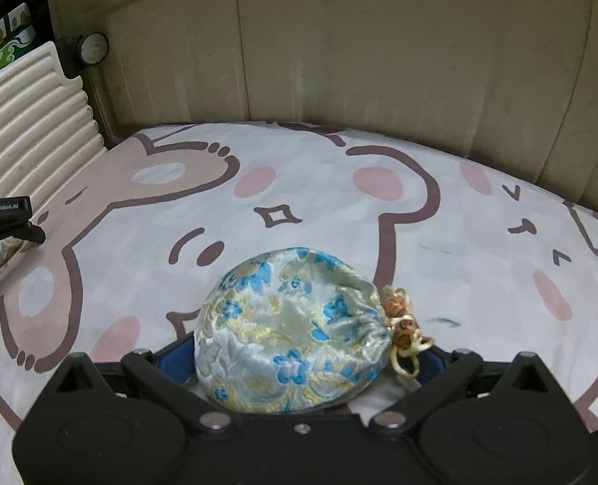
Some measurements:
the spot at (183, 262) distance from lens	186 mm
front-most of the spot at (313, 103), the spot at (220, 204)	the spot at (220, 204)
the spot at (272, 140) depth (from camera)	292 mm
